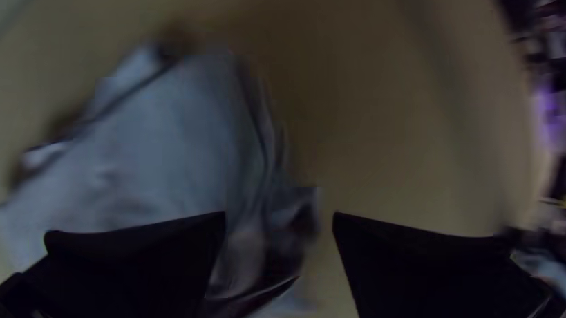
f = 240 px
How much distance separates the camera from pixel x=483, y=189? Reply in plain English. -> Maybe 28.5 cm.
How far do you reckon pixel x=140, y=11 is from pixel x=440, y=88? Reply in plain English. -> It's about 36.1 cm.
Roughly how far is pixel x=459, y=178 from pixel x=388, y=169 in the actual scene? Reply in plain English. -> It comes to 14.0 cm.
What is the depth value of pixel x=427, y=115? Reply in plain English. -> 24.8 cm from the camera.
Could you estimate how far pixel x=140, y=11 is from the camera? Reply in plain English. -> Close to 17.2 cm.
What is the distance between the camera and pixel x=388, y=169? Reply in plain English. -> About 23.6 cm from the camera.
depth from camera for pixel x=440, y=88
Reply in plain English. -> Somewhere near 25.4 cm.
